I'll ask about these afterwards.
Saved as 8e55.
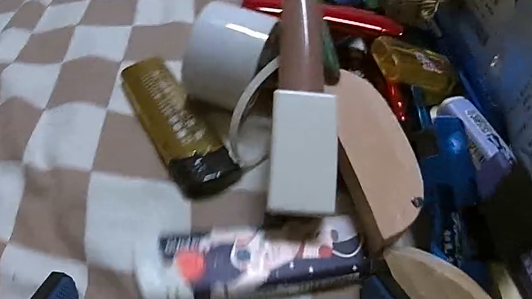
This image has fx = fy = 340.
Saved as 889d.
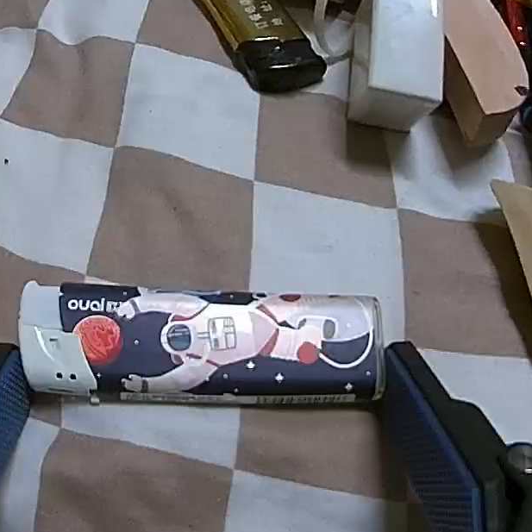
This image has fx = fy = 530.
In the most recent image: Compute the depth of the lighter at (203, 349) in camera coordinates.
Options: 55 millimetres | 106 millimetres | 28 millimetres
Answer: 106 millimetres
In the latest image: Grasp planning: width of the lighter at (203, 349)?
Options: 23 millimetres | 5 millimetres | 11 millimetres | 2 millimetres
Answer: 23 millimetres
